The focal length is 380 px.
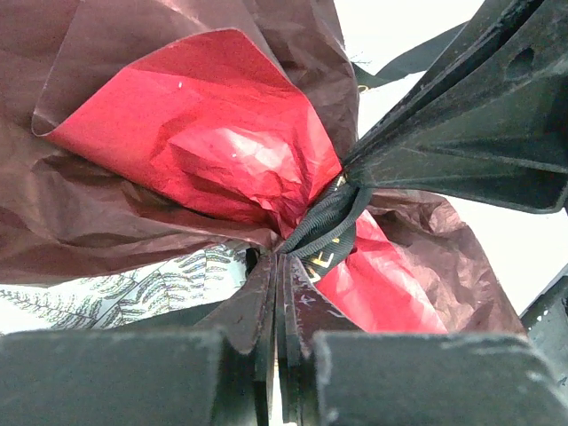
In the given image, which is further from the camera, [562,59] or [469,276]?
[469,276]

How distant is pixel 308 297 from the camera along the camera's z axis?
9.6cm

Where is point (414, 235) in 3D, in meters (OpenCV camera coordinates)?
(0.075, 0.013, 0.220)

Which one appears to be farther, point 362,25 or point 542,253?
point 542,253

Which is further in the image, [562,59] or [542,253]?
[542,253]

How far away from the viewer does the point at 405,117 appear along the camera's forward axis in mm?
140

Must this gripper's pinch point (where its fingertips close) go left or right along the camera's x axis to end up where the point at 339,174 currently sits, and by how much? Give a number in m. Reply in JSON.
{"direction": "right", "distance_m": 0.024}

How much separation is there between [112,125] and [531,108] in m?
0.134

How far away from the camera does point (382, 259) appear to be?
181 millimetres

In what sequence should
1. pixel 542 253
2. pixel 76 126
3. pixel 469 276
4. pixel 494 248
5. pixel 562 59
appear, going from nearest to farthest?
pixel 562 59 < pixel 76 126 < pixel 469 276 < pixel 494 248 < pixel 542 253

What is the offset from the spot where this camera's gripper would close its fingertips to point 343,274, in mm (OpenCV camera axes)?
(28, 8, 26)

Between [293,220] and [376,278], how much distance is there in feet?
0.164

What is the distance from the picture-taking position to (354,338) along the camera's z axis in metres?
0.032

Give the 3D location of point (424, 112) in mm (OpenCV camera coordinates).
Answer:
(49, -35, 133)

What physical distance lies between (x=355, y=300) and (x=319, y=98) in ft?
0.316

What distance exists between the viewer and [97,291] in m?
0.182

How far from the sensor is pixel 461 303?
22.0 centimetres

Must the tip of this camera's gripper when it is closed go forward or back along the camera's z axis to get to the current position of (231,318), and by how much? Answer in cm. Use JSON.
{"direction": "back", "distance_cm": 6.6}

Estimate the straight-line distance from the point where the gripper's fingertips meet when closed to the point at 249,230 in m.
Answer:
0.021

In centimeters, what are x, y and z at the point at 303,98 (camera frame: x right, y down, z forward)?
(0.7, -4.2, 14.1)

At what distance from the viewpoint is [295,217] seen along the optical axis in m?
0.161

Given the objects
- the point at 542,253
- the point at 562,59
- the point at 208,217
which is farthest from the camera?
the point at 542,253

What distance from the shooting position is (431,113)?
0.423 feet

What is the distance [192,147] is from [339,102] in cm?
8.1

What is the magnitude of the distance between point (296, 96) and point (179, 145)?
46 millimetres

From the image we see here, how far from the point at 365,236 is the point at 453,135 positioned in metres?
0.069

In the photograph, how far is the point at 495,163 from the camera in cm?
14.1
